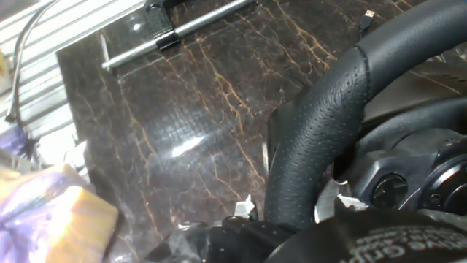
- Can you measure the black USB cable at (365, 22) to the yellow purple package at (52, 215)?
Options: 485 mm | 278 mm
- 485 mm
